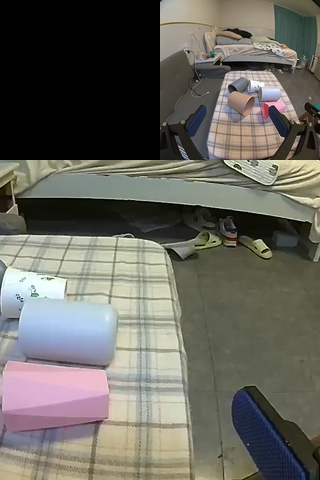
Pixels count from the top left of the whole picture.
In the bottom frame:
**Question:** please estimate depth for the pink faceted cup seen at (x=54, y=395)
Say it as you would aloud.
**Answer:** Twenty-five centimetres

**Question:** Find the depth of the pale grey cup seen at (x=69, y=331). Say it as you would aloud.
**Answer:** Thirty centimetres

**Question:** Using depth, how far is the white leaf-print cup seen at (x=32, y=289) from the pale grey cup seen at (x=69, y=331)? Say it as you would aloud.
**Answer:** Ten centimetres

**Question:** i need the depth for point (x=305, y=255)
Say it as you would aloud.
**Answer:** One hundred eighty-two centimetres

